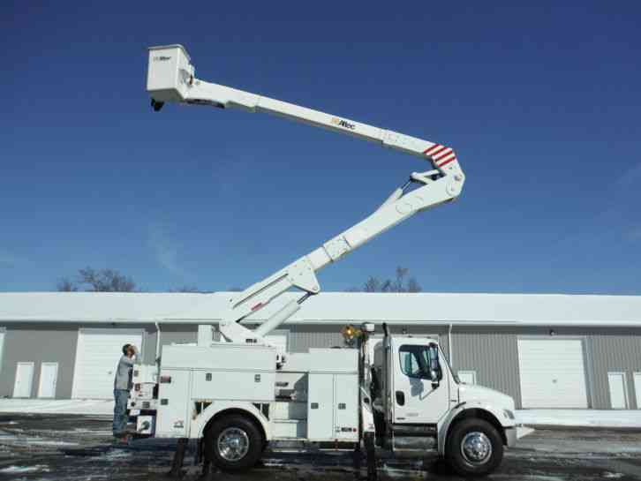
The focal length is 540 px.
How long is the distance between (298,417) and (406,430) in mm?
1932

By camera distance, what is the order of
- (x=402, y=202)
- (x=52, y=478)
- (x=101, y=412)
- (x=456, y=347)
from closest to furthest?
1. (x=52, y=478)
2. (x=402, y=202)
3. (x=101, y=412)
4. (x=456, y=347)

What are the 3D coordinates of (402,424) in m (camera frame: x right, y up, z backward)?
(1.46, -3.28, -9.73)

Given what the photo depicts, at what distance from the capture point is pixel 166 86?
10055 mm

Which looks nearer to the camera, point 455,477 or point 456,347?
point 455,477

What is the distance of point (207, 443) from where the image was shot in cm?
940

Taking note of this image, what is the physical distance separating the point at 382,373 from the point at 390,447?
4.34 ft

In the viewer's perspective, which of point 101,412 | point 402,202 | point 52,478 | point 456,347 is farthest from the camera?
point 456,347

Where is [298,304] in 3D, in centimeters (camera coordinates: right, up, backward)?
(-44, -129, -1103)

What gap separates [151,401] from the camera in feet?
31.8

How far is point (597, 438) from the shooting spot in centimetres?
1528

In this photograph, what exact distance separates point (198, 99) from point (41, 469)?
289 inches

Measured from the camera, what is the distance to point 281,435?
953 centimetres

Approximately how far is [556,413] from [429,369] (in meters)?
15.4

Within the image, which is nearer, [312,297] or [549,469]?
[549,469]

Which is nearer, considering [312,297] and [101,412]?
[101,412]

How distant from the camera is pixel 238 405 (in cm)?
946

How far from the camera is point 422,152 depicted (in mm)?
11508

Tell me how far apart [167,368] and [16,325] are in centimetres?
2019

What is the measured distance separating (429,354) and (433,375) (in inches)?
15.2

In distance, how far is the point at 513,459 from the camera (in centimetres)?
1116

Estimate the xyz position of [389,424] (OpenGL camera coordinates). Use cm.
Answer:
(125, -330, -978)

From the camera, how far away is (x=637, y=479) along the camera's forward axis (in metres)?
9.23
